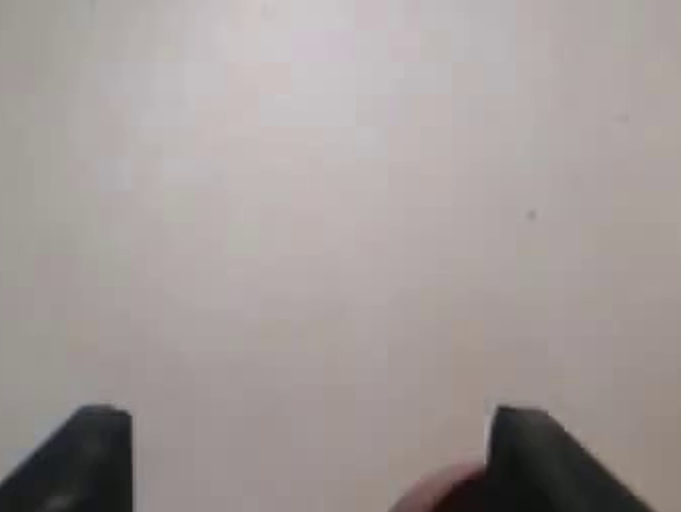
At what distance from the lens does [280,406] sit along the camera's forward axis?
0.345 m

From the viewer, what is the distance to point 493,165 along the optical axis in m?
0.389

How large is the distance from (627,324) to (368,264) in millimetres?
97

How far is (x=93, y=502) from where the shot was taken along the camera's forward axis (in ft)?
0.323

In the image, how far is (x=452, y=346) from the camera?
14.09 inches

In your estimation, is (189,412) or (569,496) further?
(189,412)

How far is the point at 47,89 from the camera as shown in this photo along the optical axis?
38.9cm

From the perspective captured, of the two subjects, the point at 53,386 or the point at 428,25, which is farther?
the point at 428,25

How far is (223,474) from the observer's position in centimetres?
33.5

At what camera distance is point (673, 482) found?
1.128 ft

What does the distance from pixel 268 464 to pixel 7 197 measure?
14.0cm

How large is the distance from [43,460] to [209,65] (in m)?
0.316

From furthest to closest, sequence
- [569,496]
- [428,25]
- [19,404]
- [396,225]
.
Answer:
[428,25] > [396,225] > [19,404] > [569,496]

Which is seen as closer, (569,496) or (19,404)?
(569,496)

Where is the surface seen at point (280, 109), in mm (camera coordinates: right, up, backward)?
(-24, 59, -393)

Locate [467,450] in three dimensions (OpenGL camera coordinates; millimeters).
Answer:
(43, -66, -343)

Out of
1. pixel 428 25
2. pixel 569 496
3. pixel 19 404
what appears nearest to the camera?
pixel 569 496

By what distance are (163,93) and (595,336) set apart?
19.0 cm

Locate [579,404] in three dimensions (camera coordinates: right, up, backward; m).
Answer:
(0.084, -0.052, -0.352)

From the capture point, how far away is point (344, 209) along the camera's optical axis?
1.236 ft

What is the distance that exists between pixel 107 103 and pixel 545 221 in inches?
6.98

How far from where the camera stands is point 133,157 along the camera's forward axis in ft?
1.246

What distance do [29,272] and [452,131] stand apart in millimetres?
171
